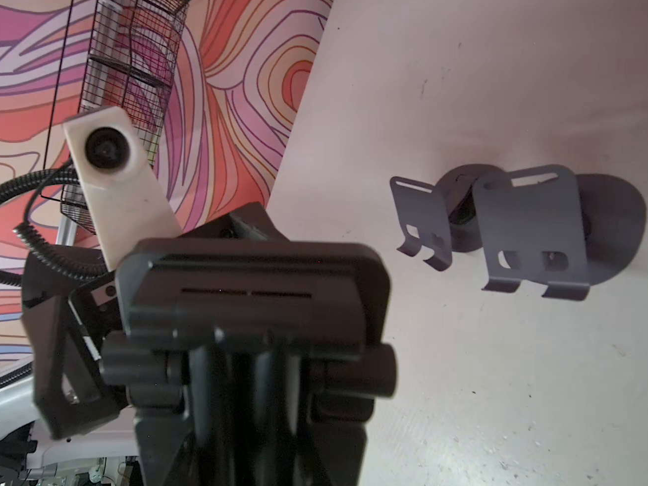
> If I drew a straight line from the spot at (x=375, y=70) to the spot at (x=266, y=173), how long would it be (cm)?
around 32.0 centimetres
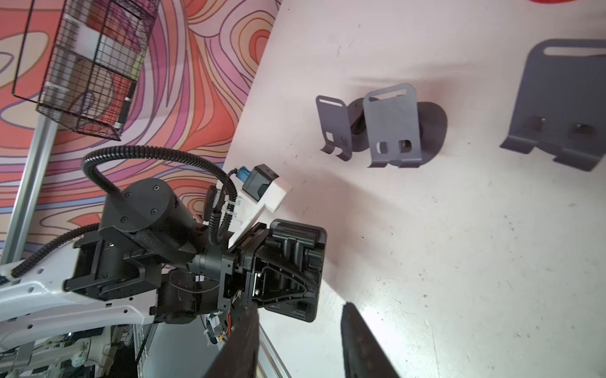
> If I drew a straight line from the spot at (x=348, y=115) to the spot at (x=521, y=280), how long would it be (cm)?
around 23.4 centimetres
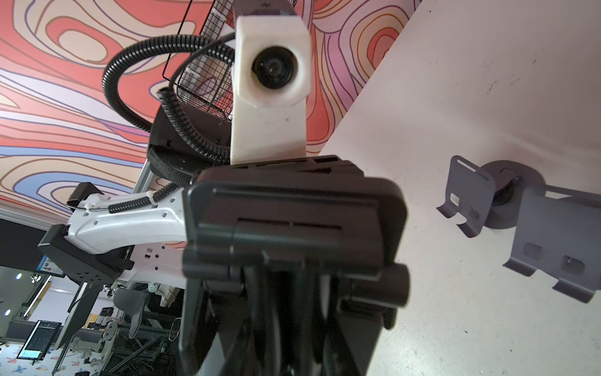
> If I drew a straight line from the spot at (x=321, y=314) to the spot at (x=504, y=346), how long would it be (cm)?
around 31.1 centimetres
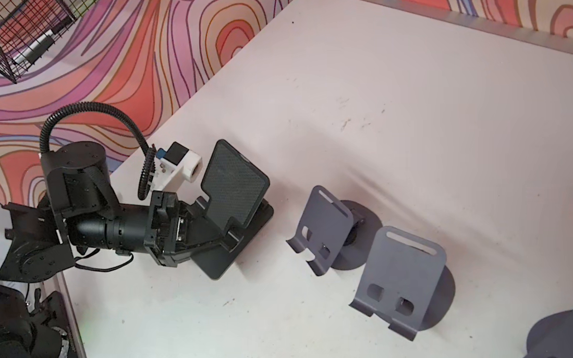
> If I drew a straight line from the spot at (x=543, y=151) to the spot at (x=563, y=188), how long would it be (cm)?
around 4.5 centimetres
